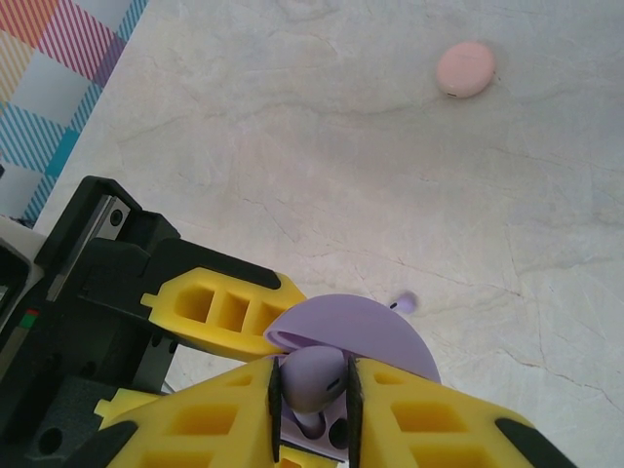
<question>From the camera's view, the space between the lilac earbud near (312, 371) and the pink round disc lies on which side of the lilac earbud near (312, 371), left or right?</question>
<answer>right</answer>
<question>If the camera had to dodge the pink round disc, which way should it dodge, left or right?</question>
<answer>left</answer>
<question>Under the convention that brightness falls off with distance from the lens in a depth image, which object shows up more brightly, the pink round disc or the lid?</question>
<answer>the lid</answer>
